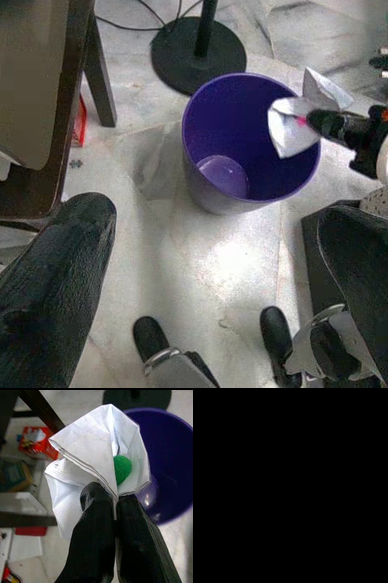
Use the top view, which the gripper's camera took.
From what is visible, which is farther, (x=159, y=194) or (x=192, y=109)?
(x=159, y=194)

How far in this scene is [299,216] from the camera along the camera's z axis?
88.7 centimetres

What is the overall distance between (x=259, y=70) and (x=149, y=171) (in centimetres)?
47.0

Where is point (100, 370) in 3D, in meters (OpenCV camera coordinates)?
(-0.204, 0.388, 0.719)

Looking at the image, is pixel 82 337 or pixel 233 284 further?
pixel 233 284

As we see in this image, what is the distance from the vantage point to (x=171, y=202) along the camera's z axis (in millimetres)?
849

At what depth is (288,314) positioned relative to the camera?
80.2 cm

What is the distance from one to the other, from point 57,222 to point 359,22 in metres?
1.348

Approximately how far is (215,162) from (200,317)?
393mm

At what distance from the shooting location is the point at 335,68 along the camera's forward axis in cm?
105.2

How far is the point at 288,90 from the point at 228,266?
43.3 centimetres

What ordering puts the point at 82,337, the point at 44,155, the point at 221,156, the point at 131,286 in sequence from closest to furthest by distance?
1. the point at 82,337
2. the point at 44,155
3. the point at 131,286
4. the point at 221,156

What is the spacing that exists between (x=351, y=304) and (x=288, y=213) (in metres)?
0.827

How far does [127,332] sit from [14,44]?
25.47 inches

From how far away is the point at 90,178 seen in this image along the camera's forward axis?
0.840m

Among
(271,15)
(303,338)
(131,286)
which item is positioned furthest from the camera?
(271,15)

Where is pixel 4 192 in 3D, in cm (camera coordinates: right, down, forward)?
(-23.3, -0.1, 40.6)

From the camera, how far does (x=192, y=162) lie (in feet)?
1.854

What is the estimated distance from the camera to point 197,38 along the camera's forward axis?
0.915 m

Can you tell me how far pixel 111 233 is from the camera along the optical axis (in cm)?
9.9

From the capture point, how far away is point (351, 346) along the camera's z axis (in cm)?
42.2

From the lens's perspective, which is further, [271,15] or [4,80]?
[271,15]

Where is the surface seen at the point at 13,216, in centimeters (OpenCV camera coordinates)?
(-21.9, 2.8, 40.2)
